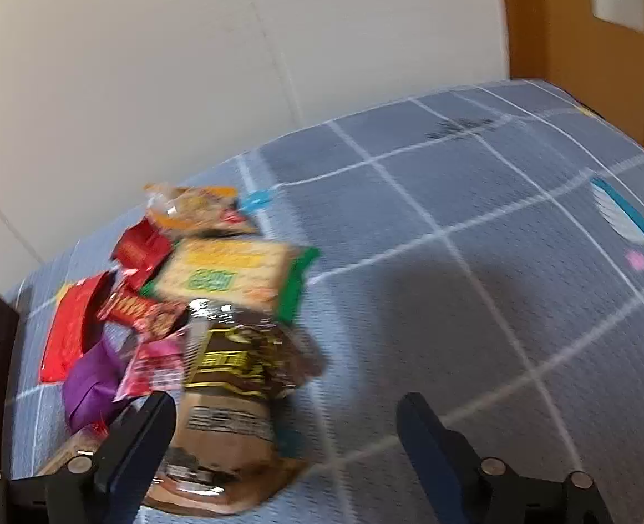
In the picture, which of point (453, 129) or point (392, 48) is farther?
point (392, 48)

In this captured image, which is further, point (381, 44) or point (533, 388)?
point (381, 44)

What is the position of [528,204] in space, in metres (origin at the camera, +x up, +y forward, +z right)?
(0.043, 0.200, 0.142)

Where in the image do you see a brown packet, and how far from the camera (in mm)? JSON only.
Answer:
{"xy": [226, 414], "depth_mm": 112}

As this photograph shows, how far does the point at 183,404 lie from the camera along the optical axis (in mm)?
118

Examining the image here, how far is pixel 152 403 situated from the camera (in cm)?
8.7

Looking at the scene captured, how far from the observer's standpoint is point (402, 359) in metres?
0.148

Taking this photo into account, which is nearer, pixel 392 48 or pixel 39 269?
pixel 39 269

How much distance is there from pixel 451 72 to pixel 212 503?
1.735ft

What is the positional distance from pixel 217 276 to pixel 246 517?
0.422 ft

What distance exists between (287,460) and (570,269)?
180 millimetres

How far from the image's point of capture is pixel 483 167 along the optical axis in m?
0.235

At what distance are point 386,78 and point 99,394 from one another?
1.454 feet

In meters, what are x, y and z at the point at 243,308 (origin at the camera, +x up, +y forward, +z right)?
(-0.023, 0.165, -0.039)

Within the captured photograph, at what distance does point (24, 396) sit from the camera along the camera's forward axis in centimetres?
17.0

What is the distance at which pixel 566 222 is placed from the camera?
183mm

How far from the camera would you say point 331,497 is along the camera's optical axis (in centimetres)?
11.1

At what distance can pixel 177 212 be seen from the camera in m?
0.210
